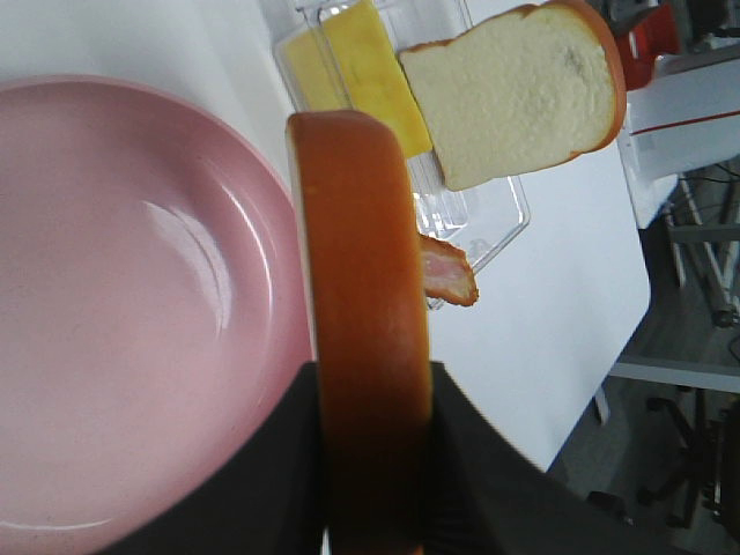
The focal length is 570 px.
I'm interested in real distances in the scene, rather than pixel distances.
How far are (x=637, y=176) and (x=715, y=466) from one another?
118.6cm

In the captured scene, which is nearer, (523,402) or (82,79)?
(82,79)

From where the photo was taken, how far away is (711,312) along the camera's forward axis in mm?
2970

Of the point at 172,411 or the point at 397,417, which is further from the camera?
the point at 172,411

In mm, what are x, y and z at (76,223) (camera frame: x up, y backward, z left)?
(13, -254, 128)

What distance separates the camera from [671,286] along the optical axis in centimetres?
263.8

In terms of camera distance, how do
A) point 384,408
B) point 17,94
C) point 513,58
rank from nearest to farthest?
point 384,408
point 17,94
point 513,58

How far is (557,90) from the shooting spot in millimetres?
348

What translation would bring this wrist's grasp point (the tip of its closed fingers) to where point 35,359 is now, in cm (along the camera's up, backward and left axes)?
(-1.3, -12.1, 13.9)

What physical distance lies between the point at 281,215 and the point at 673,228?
9.232ft

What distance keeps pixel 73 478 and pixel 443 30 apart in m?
0.378

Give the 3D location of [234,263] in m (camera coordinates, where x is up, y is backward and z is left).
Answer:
(-0.006, -0.300, 0.070)

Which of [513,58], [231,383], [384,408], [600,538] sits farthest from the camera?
[513,58]

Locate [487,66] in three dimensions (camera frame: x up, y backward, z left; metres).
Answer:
(0.119, -0.366, -0.076)

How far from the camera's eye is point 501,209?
44.2 centimetres

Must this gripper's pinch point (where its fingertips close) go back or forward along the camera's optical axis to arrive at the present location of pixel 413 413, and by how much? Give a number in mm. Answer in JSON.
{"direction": "back", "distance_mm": 31}

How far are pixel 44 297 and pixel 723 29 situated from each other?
130.24 inches

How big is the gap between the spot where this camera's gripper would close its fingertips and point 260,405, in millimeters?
199

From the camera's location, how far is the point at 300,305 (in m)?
0.310

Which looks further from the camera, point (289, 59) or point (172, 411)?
point (289, 59)

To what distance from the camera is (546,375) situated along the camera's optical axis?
53.7 centimetres

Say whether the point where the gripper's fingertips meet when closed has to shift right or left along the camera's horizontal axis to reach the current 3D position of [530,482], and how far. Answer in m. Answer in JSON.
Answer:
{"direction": "right", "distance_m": 0.021}

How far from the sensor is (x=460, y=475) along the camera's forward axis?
0.081 meters

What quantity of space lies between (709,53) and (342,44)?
1676 mm

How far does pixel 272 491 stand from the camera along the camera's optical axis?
0.072 metres

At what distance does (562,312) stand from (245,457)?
52.2 centimetres

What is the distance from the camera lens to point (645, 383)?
232.0cm
